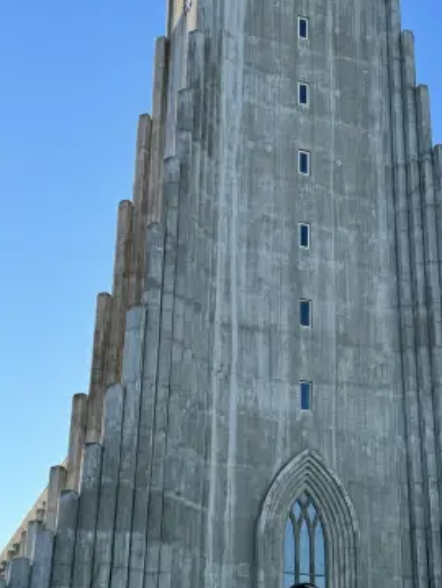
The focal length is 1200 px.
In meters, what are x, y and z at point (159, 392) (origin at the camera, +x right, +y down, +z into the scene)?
(-1.62, 2.61, 32.12)

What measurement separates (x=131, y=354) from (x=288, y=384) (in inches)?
198

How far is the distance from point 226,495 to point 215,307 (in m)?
5.54

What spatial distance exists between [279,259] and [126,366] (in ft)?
21.7

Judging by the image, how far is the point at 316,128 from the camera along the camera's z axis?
3850 centimetres

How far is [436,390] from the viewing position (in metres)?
35.2

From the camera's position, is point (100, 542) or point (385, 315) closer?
point (100, 542)

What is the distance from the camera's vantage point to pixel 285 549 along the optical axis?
32990mm

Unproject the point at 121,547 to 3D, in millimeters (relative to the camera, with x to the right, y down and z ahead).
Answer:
(-2462, 6336, 30247)

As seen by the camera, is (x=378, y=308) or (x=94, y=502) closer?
(x=94, y=502)

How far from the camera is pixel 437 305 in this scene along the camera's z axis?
119ft

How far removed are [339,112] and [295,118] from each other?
5.40ft

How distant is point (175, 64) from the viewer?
135 feet

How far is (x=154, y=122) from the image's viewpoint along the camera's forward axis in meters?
43.1

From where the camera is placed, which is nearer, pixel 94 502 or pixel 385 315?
pixel 94 502

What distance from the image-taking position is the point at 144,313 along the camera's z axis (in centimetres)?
3278

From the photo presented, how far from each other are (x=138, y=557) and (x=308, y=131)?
15.1m

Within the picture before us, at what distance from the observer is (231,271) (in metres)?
35.5

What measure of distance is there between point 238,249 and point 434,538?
1011 centimetres

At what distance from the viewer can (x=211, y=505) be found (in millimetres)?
32393

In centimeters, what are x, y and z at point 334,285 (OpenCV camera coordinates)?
(346, -25, 3640)
